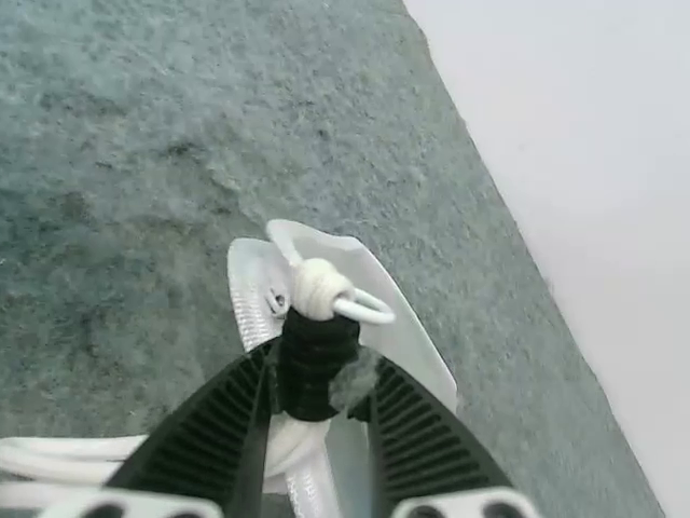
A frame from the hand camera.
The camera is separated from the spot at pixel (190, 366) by 24.2 centimeters.
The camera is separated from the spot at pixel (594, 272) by 47.8 centimeters.
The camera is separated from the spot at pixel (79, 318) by 21.9 centimeters.
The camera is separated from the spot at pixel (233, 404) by 10.4 centimeters.
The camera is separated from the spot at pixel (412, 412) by 10.3 centimeters.
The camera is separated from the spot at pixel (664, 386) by 45.8 centimeters.
